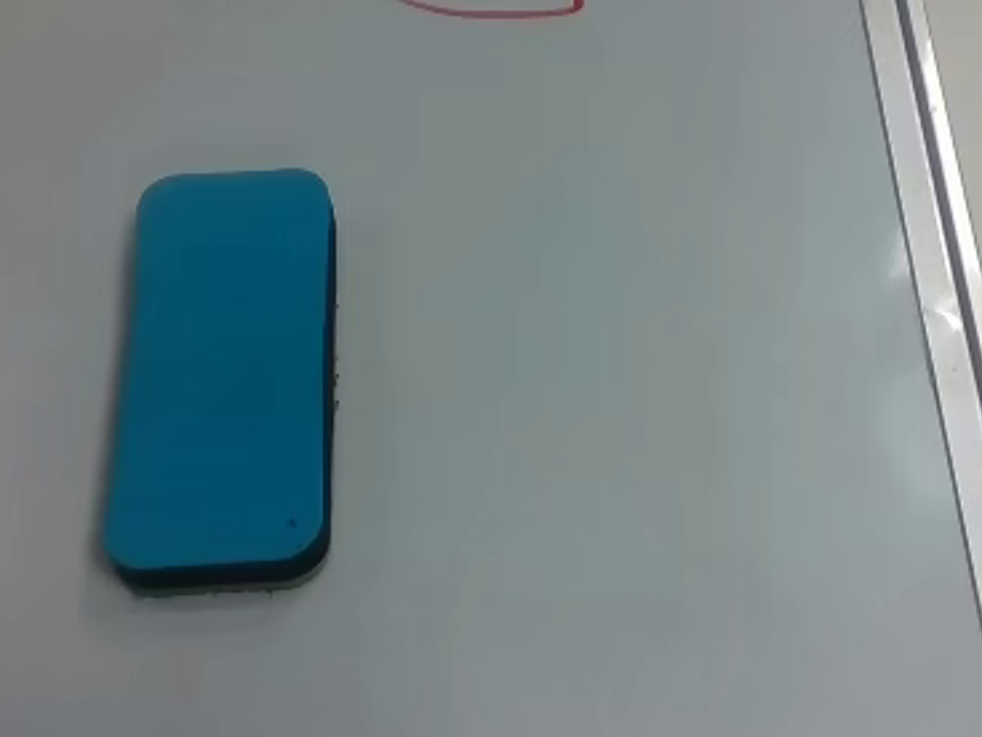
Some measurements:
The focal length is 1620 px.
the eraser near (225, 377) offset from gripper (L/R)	left by 7 cm
